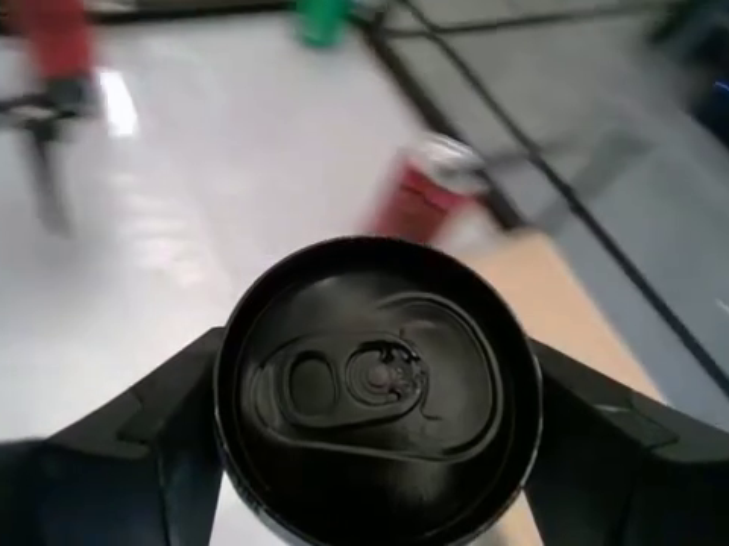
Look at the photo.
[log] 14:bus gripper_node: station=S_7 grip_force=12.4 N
Query: Give the depth of the black-topped canned beverage at 375,385 relative to the camera.
Result: 8.2cm.
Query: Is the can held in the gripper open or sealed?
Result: The can looks sealed, with its pull tab lying flat.
Query: Give me the depth of the surface at 280,291.
Result: 8.8cm.
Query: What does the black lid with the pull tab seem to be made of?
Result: It seems to be made of metal.
Query: Could you tell me how far apart the surface at 430,428 and the black-topped canned beverage at 375,385 really are?
Result: 1.1cm.
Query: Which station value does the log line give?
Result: The log line gives the station as S_7.
Query: What depth does the camera see the surface at 438,53 at?
Result: 211.5cm.
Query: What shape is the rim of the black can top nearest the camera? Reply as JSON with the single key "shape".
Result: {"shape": "circular"}
